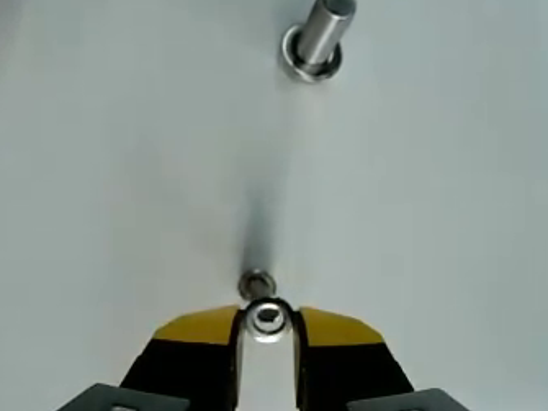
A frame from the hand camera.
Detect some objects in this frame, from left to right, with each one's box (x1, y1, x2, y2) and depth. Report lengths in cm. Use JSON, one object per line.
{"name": "silver metal cylinder", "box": [237, 269, 276, 303], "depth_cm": 17.3}
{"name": "silver metal ring", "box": [244, 300, 290, 344], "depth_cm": 11.9}
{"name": "silver metal ring", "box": [281, 25, 344, 84], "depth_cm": 19.0}

